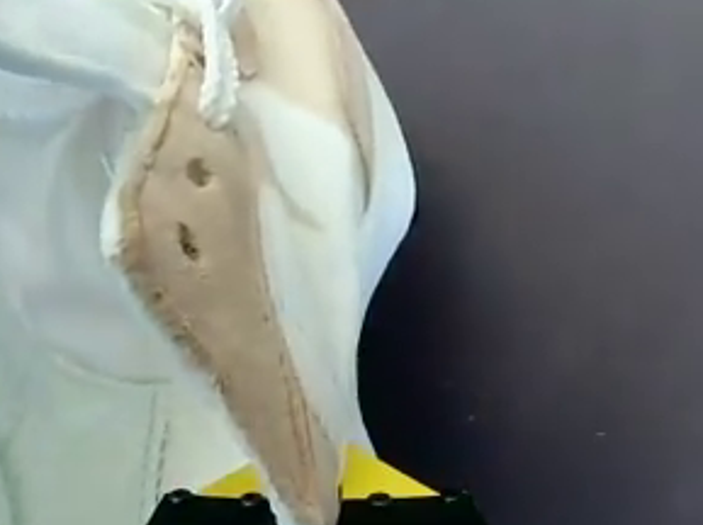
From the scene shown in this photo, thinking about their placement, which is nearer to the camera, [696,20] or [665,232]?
[665,232]

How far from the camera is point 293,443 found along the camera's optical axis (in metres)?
0.086

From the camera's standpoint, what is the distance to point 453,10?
0.277m

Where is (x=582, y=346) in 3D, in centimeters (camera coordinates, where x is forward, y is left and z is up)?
(19.8, -9.7, -3.5)

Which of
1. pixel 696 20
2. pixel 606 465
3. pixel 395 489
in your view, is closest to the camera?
pixel 395 489

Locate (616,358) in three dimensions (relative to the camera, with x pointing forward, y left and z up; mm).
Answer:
(192, -112, -40)

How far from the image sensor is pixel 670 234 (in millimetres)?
204

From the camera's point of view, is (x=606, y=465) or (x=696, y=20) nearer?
(x=606, y=465)

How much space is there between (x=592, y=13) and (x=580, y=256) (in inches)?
6.21

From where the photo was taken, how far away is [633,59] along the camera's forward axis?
239 mm

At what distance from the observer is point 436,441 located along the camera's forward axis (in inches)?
7.82

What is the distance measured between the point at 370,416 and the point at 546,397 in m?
0.073

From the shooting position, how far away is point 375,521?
0.082 metres

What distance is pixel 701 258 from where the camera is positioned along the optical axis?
0.642 feet

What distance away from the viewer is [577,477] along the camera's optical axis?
0.179 meters

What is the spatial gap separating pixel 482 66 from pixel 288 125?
18.2 centimetres

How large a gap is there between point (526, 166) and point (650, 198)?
0.208ft

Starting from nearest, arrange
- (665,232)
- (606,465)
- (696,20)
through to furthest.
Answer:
(606,465), (665,232), (696,20)

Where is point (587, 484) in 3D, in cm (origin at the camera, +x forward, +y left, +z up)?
(17.7, -9.6, -8.9)

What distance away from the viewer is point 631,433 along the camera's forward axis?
18.0cm

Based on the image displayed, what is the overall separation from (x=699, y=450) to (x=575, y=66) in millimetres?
201

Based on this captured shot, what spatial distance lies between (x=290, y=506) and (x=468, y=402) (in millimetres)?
136

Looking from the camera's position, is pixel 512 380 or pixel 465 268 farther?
pixel 465 268
